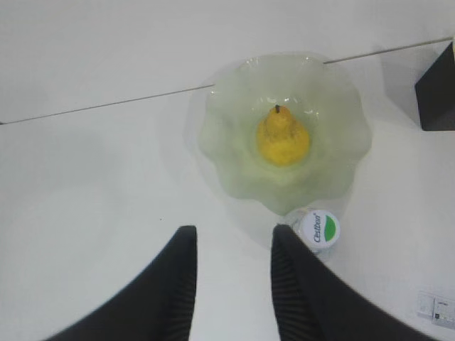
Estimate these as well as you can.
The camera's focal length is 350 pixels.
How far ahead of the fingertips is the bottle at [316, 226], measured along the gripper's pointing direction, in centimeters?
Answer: 15.3 centimeters
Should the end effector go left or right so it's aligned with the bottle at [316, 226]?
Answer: Right
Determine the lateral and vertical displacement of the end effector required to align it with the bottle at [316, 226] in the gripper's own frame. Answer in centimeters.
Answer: 7.0 centimeters to the right / 8.2 centimeters down
